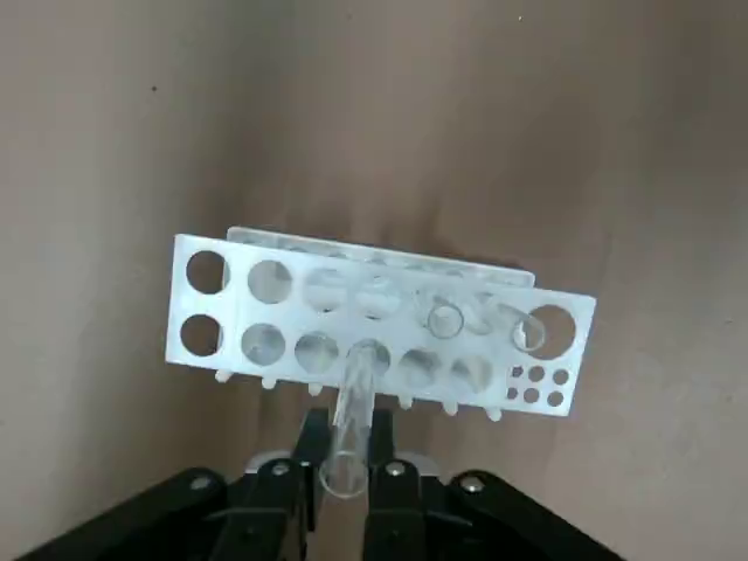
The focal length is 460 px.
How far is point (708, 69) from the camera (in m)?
0.309
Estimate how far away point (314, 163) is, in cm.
31.5
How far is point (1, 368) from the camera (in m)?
0.336
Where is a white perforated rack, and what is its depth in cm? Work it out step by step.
Pixel: (292, 310)
Opposite edges: (171, 295), (583, 355)
Apparent size = √((583 - 171)² + (355 - 295)²) = 416 px
Real size ≈ 22.1 cm
Depth = focal length · real size / apparent size = 460 · 22.1 / 416 = 24.4 cm
